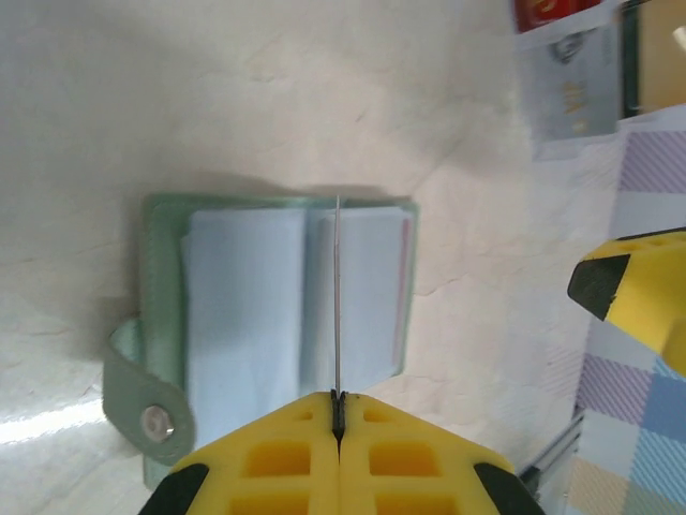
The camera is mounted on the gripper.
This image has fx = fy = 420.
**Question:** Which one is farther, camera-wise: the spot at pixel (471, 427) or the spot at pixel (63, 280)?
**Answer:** Looks like the spot at pixel (471, 427).

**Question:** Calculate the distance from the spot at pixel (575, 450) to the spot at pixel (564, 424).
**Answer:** Roughly 12.6 cm.

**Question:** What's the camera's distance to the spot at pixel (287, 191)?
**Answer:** Close to 18.2 cm.

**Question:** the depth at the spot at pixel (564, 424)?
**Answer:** The spot at pixel (564, 424) sits about 60.4 cm away.

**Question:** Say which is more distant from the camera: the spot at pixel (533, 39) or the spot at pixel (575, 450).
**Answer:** It's the spot at pixel (575, 450).

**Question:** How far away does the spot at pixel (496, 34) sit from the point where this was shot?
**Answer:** Around 28.1 cm.

